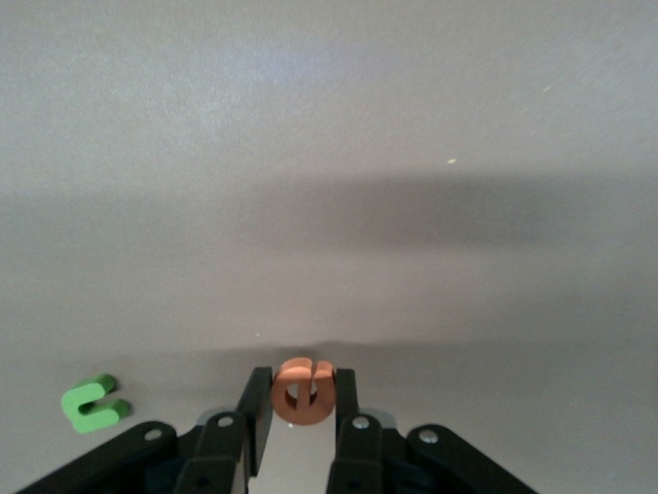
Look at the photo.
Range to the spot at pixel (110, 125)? 15.9 cm
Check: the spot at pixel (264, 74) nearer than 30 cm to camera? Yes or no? yes
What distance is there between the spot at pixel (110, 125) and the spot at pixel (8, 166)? 4.8 cm
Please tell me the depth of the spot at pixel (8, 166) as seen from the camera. 16.5 cm
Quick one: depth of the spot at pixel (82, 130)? 16.0 cm
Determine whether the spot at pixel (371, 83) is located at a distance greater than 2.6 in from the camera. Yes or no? yes
